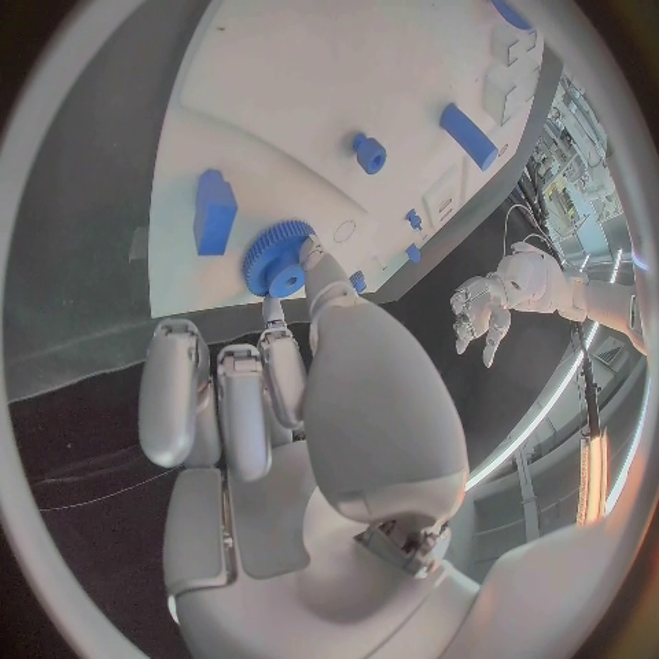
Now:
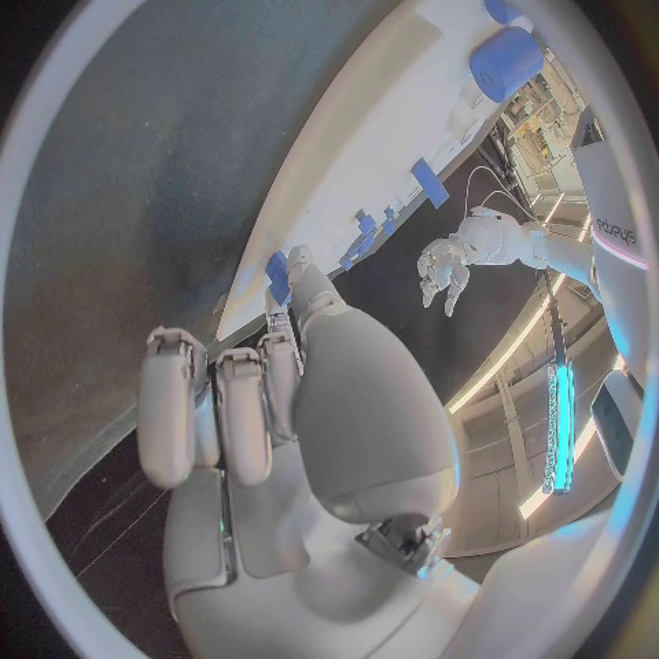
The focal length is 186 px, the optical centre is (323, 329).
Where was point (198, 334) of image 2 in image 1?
[118, 285]
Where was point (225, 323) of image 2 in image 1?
[156, 284]
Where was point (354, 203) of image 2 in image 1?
[349, 99]
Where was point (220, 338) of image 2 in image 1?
[158, 312]
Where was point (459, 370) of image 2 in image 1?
[480, 441]
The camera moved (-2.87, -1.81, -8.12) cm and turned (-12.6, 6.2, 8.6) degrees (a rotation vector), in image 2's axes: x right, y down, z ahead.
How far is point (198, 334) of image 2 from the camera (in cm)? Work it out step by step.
Same point in image 1: (118, 285)
Lens distortion: too large to triangulate
Depth by eye ≈ 13.2 cm
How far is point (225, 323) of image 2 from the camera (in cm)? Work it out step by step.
Same point in image 1: (156, 284)
Lens distortion: too large to triangulate
Depth by eye ≈ 14.9 cm
